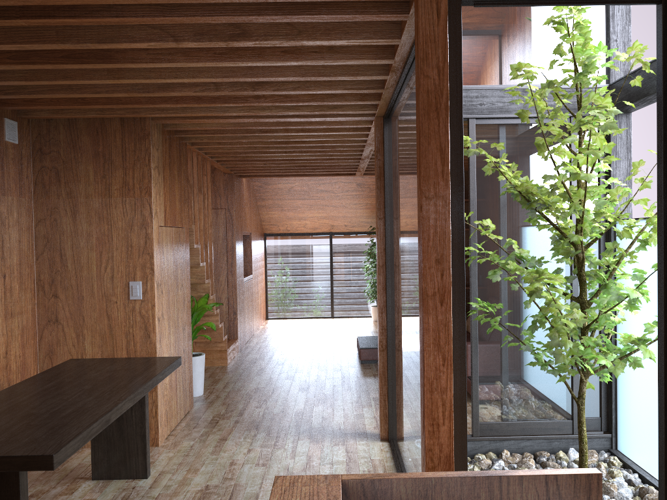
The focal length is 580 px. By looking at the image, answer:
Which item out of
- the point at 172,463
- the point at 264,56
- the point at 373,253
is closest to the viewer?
the point at 264,56

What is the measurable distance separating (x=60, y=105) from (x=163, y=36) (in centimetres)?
147

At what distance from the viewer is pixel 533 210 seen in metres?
3.17

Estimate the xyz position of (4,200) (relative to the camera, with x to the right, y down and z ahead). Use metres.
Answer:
(-2.15, -0.33, 3.67)

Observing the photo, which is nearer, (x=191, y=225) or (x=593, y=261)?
(x=593, y=261)

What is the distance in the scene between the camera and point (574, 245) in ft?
10.2

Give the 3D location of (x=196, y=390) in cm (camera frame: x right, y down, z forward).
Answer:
(-136, 127, 535)

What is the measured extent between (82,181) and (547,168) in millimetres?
3268

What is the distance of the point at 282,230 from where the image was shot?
10.3m

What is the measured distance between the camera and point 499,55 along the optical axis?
4079mm

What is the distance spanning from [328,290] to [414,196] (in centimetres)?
780

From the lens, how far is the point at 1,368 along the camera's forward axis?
3602 mm

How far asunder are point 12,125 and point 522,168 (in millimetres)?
3453

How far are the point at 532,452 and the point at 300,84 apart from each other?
299 centimetres

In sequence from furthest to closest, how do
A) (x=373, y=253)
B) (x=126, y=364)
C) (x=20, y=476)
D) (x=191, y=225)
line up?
(x=373, y=253) → (x=191, y=225) → (x=126, y=364) → (x=20, y=476)

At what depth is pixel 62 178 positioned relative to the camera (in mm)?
4016

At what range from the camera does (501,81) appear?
408 centimetres

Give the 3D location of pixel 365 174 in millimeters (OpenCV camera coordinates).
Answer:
(309, -1075, 7839)

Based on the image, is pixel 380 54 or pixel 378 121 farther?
pixel 378 121

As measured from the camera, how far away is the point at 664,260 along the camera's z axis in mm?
2068

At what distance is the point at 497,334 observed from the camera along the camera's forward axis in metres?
4.13

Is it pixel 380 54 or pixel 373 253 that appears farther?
pixel 373 253

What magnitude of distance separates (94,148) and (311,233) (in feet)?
21.3
